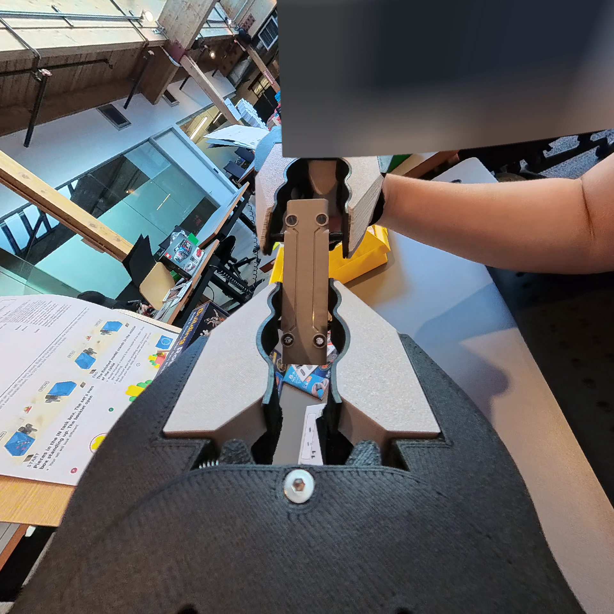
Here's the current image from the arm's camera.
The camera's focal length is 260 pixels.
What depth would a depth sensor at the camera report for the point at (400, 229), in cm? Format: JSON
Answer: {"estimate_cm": 30.3}
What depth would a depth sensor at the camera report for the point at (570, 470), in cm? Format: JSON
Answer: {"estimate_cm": 22.8}
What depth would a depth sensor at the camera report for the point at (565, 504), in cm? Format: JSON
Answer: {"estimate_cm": 21.9}
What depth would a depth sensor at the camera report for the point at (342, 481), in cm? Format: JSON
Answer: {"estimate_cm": 5.1}
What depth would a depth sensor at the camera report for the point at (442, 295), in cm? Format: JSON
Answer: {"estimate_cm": 42.3}
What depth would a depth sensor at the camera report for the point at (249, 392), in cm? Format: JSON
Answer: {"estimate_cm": 7.3}
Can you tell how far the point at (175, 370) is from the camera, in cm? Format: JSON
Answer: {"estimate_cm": 8.1}
